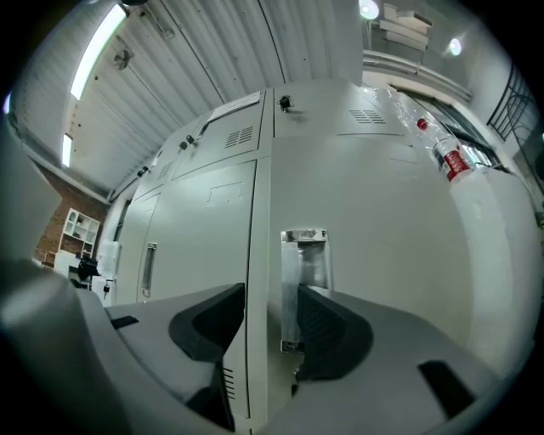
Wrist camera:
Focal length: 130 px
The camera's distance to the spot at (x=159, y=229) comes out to 23.2 cm.
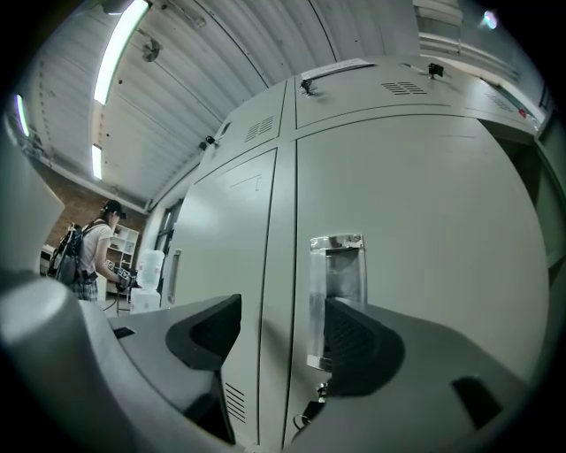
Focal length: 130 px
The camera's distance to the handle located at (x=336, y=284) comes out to 9.5 cm.
